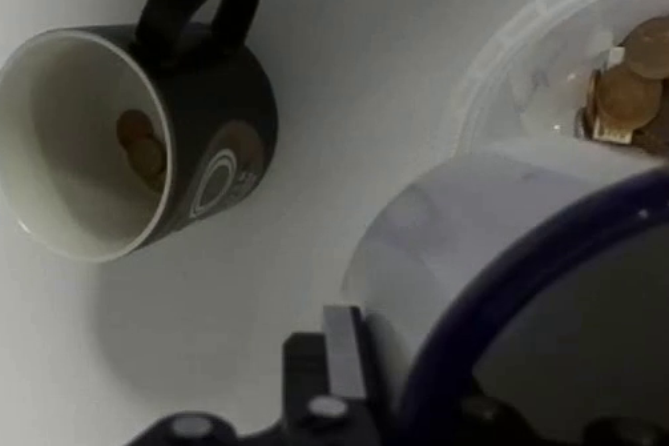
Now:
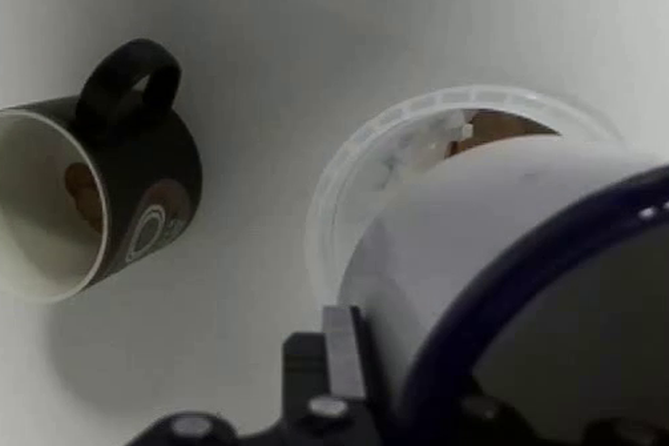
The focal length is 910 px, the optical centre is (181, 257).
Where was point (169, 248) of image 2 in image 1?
[240, 204]
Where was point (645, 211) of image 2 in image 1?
on the gripper
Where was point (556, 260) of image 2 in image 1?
on the gripper
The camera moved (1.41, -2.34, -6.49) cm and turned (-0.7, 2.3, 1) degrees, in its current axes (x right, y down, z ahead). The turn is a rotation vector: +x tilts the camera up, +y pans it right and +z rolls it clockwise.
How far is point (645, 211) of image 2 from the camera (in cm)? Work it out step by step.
Match in image 1: it moves with the camera, so can't triangulate
Depth by eye ≈ 11.8 cm
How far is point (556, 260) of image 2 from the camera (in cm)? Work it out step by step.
Match in image 1: it moves with the camera, so can't triangulate
Depth by eye ≈ 12.1 cm
